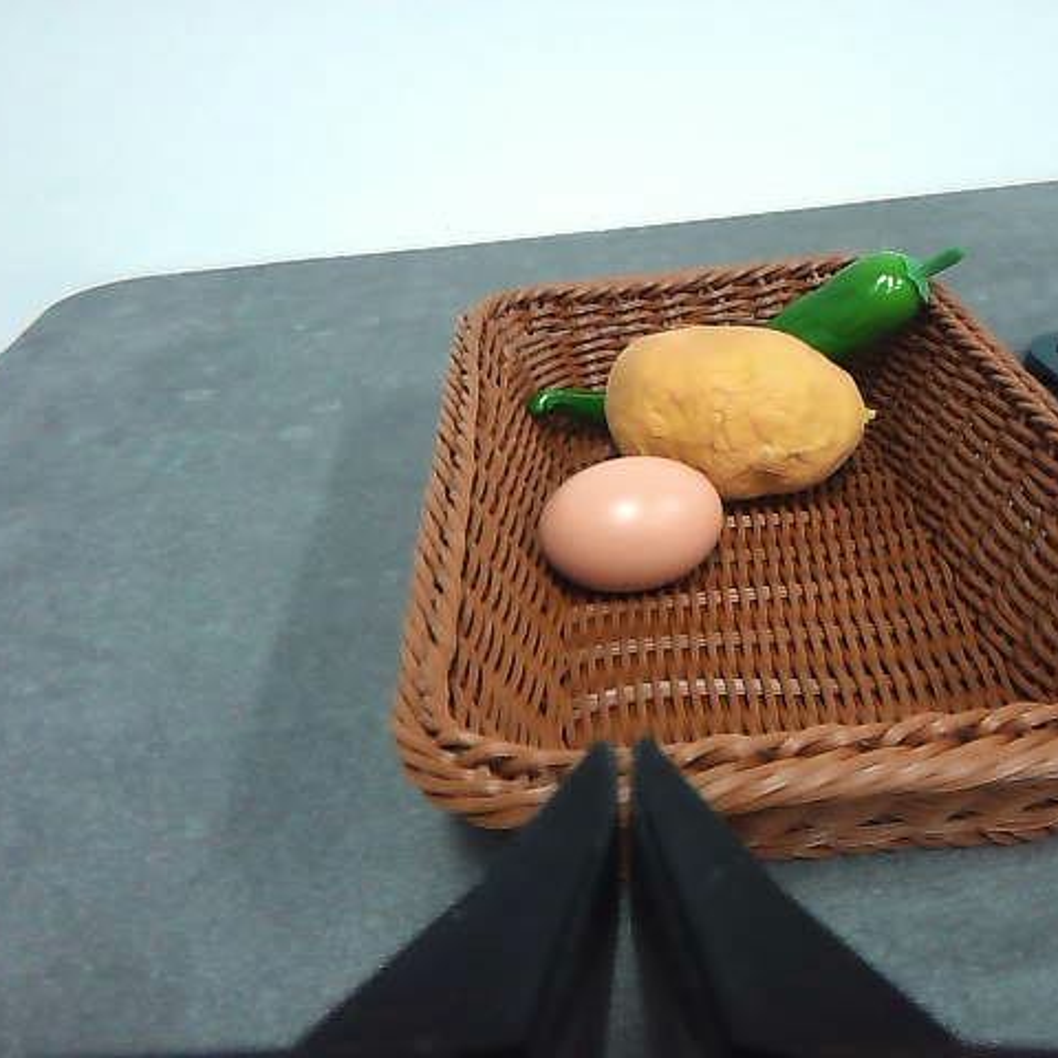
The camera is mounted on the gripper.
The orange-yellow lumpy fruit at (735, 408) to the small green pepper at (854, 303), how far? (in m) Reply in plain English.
From the orange-yellow lumpy fruit at (735, 408) to the small green pepper at (854, 303) it is 0.085 m.

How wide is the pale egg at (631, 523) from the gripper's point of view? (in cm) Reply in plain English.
The breadth of the pale egg at (631, 523) is about 5.8 cm.

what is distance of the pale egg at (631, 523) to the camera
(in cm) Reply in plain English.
From where the picture was taken, the pale egg at (631, 523) is about 30.9 cm away.

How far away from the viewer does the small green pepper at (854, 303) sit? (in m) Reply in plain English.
The small green pepper at (854, 303) lies at roughly 0.386 m from the camera.

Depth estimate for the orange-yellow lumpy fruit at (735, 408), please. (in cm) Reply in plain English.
The orange-yellow lumpy fruit at (735, 408) lies at roughly 33.6 cm from the camera.

